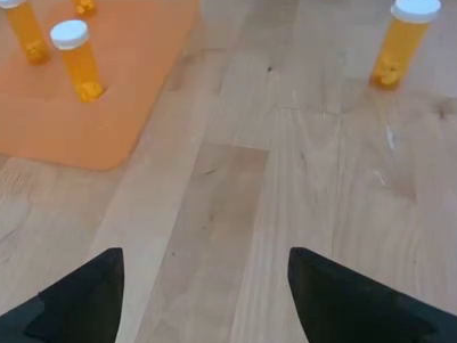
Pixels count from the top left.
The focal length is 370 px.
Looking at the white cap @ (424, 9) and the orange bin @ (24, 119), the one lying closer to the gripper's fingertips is the orange bin.
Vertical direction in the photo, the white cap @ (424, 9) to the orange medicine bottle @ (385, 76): down.
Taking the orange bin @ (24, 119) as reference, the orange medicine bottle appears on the right side in the photo.
